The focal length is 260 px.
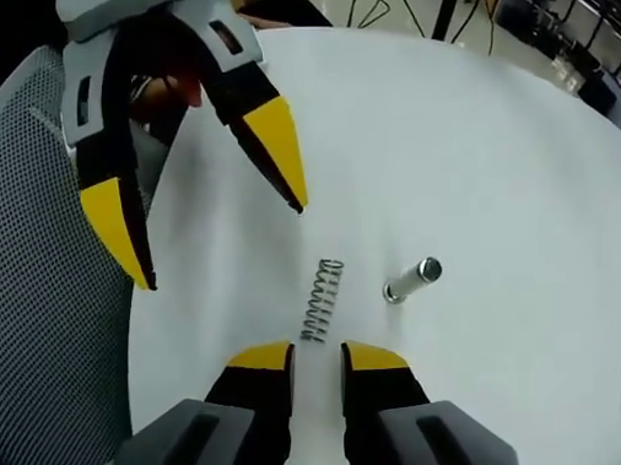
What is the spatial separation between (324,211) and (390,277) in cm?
6.5

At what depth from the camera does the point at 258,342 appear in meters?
0.148

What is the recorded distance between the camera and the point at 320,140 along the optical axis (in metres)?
0.212

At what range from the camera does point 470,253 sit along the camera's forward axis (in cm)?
16.9

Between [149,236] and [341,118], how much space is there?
197 mm

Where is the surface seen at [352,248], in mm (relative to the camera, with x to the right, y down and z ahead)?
(28, 11, 173)

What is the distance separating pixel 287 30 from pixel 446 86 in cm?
24.7

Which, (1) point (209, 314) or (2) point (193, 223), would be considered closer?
(1) point (209, 314)

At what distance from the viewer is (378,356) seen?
0.291ft

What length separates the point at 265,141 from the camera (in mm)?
98

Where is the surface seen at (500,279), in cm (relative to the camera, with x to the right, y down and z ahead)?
(14.6, 3.6, 15.9)

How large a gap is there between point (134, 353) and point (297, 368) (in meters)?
0.122

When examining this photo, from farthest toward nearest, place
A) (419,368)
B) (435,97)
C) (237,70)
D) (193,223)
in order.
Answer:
(435,97) > (193,223) > (419,368) > (237,70)

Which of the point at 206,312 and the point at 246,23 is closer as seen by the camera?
the point at 246,23

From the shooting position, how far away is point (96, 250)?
0.159 metres

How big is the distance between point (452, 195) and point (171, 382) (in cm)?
25.3

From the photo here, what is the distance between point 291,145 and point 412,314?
4.96 inches

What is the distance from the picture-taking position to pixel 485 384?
5.04 inches

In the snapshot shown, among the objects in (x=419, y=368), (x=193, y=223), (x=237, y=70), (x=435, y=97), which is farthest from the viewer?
(x=435, y=97)

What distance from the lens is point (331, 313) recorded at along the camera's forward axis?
15.5 centimetres

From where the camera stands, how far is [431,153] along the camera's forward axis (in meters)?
0.207

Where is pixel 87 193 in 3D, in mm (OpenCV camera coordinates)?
(-85, -15, 71)
